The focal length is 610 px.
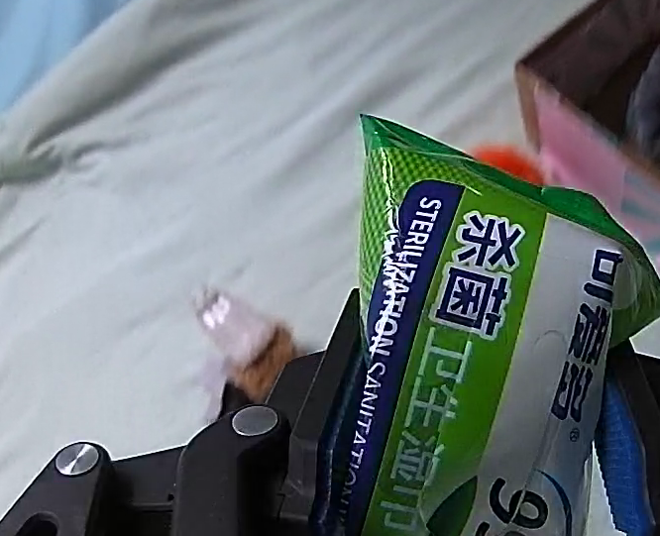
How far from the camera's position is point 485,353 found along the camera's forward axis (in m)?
0.086

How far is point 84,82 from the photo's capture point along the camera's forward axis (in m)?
0.648

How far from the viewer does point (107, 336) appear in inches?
21.48

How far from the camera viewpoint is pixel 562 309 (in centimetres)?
8.8

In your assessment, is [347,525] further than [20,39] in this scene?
No

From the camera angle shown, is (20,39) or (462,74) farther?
(20,39)

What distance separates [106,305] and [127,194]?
119 mm

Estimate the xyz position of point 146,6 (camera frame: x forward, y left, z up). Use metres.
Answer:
(0.651, 0.231, 0.293)

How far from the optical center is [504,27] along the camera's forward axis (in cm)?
52.3

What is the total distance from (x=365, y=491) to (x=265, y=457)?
0.016 m

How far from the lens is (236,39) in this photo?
0.629 meters

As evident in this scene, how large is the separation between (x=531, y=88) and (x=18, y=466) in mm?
576

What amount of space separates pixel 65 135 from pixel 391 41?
0.389 m

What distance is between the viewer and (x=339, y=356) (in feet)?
0.312

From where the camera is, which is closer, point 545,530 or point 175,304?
point 545,530

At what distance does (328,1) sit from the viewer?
1.995ft

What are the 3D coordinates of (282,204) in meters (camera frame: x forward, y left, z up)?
(0.536, 0.042, 0.055)

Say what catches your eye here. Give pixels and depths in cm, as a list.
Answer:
- box (582,53): 40.1 cm
- bed (185,63): 63.6 cm
